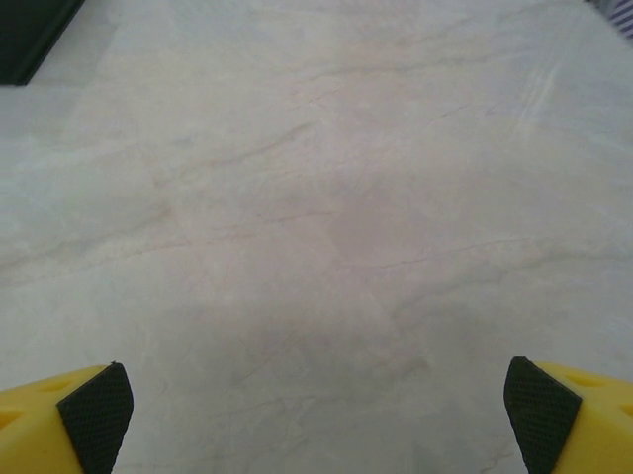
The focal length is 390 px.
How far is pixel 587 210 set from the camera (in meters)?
0.19

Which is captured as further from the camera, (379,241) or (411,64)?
(411,64)

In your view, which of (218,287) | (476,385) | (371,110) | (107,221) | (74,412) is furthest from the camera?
(371,110)

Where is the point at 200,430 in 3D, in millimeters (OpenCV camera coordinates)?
(-39, 67, 135)

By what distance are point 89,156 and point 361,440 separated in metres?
0.20

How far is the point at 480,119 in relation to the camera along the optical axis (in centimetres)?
23.4

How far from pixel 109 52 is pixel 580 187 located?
32.4 centimetres

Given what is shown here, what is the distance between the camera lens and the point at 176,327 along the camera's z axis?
0.16 m

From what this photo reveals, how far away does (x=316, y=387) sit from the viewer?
143 mm

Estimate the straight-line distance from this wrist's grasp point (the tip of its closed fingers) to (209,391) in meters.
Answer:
0.07

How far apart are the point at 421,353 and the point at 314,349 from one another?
4.2cm

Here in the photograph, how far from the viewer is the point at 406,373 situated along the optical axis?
14.6 cm

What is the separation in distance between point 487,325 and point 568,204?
0.282 feet

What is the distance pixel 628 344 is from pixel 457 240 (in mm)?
76

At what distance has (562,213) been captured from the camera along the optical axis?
190 mm

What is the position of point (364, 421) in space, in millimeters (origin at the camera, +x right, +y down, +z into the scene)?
(19, 64, 136)

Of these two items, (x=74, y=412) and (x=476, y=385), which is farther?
(x=476, y=385)

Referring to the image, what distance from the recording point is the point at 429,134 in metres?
0.23

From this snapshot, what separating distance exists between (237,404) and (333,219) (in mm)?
93

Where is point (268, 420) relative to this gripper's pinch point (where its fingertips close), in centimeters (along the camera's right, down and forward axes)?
(-1.7, 2.9, 4.4)

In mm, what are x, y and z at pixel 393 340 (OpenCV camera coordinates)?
(32, 40, 153)

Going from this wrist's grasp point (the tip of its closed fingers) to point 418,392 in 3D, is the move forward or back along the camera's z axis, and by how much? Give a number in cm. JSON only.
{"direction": "forward", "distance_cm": 4.9}

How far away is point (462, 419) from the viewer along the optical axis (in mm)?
136

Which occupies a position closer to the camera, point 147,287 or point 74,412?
point 74,412

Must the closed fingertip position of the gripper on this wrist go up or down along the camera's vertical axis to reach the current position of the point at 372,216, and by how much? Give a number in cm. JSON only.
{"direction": "up", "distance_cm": 4.6}

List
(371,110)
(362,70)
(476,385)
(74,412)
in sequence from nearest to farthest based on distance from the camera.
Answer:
(74,412) < (476,385) < (371,110) < (362,70)

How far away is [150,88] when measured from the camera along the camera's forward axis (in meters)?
0.26
